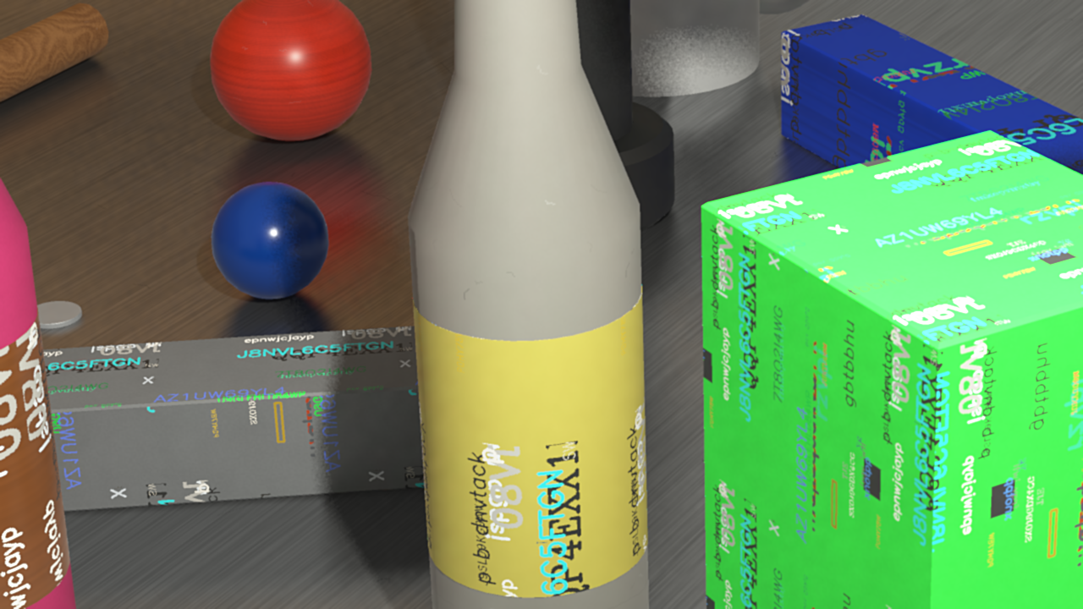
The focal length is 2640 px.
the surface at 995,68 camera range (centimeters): 116.7
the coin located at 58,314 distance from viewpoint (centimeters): 96.2
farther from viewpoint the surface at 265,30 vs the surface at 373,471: surface at 265,30
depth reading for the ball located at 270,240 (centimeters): 94.6
